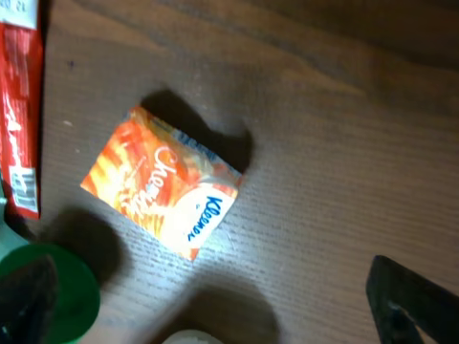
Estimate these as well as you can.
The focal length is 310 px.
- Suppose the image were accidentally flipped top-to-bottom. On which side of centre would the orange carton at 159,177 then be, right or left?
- Left
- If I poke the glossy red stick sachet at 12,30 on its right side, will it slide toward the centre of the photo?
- No
